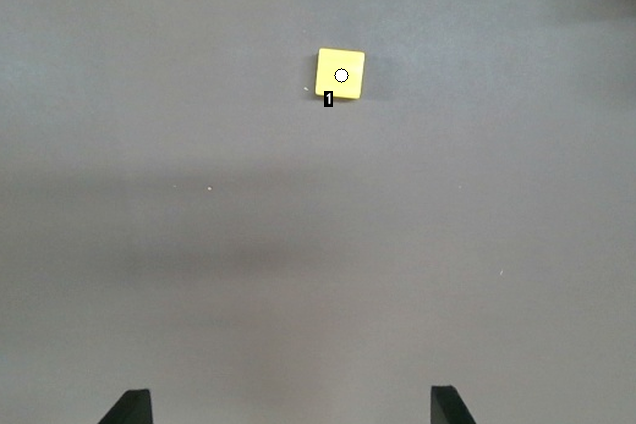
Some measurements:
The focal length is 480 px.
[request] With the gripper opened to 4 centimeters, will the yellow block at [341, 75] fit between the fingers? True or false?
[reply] False.
